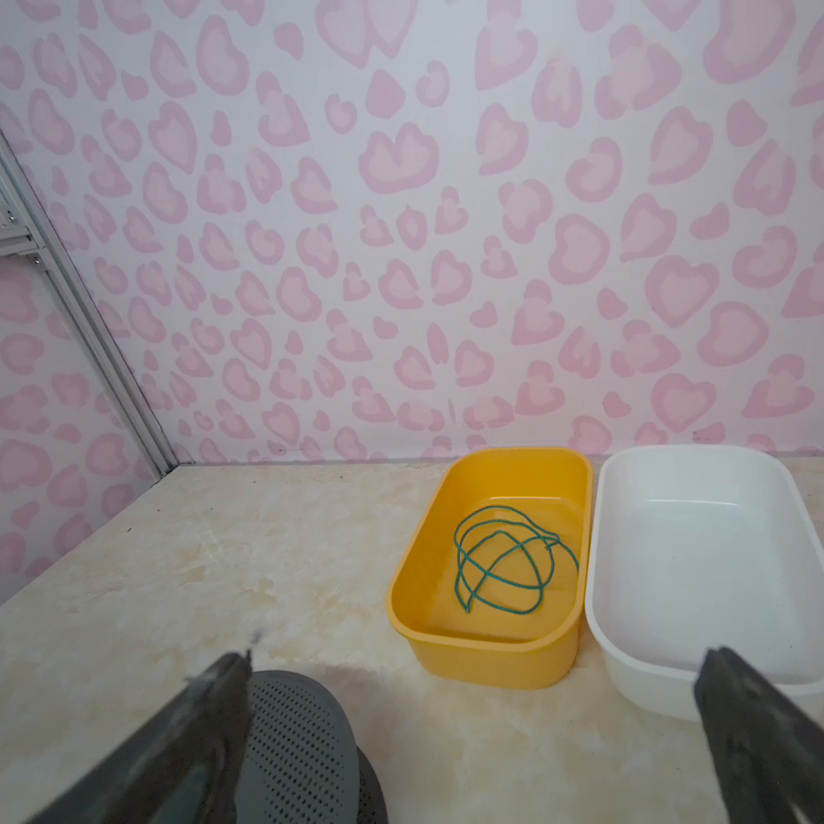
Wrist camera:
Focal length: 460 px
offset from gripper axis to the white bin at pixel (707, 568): Right by 21.7 cm, down by 21.8 cm
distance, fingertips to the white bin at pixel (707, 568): 39.8 cm
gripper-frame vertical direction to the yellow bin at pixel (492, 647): Down
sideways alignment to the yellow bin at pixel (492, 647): Right by 1.7 cm
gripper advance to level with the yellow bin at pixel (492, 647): 16.0 cm
